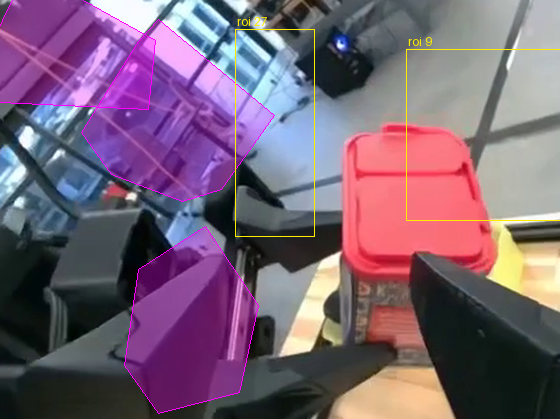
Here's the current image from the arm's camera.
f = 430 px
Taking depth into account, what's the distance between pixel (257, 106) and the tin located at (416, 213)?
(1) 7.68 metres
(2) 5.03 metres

2

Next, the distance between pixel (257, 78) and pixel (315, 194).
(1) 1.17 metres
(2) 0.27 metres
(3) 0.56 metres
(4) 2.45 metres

4

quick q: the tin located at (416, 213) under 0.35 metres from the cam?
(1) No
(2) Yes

2

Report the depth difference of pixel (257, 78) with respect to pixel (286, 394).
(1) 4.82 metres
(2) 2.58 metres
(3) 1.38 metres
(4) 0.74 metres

1

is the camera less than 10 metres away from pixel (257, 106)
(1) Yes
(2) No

1

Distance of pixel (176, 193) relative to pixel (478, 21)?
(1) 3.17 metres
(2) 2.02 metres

1

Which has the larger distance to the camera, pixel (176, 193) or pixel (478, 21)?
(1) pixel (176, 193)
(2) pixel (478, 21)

1

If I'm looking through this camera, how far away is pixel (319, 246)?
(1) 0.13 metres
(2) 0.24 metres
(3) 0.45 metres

2

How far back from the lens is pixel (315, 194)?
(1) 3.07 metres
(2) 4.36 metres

1

